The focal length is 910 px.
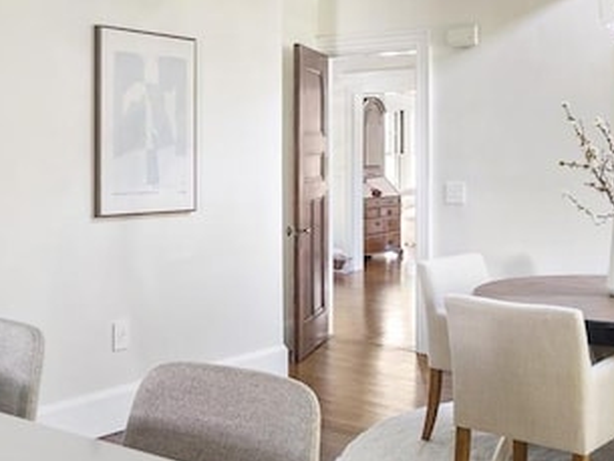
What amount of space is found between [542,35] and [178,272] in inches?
96.8

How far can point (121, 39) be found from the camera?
13.7 feet

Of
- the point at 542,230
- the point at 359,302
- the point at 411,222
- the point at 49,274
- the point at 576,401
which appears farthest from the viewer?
the point at 411,222

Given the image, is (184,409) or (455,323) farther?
(455,323)

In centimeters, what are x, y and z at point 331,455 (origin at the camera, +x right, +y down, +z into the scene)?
(10, 94, 376)

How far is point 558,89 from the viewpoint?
5092 mm

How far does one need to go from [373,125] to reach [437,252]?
6.62m

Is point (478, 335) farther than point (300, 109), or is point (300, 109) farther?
point (300, 109)

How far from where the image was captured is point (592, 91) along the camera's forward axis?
4.94 meters

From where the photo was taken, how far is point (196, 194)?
4.61m

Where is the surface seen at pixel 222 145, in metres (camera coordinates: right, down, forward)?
(-0.43, -0.43, 4.76)

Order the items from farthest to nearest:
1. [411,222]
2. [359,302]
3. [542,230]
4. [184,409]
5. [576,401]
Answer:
[411,222]
[359,302]
[542,230]
[576,401]
[184,409]

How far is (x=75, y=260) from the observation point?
13.3 feet

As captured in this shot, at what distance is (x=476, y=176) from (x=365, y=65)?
1.94 metres

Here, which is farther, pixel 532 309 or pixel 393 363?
pixel 393 363

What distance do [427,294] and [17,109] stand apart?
6.16ft

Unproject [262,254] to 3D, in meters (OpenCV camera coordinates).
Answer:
(-0.24, 0.13, 5.03)

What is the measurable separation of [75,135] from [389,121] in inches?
363

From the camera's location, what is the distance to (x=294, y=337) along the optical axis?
18.6ft

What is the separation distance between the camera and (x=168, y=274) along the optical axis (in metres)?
4.50

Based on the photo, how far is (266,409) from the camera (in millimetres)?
1472

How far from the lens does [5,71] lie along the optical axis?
3748 millimetres

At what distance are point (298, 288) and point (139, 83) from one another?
6.34 feet
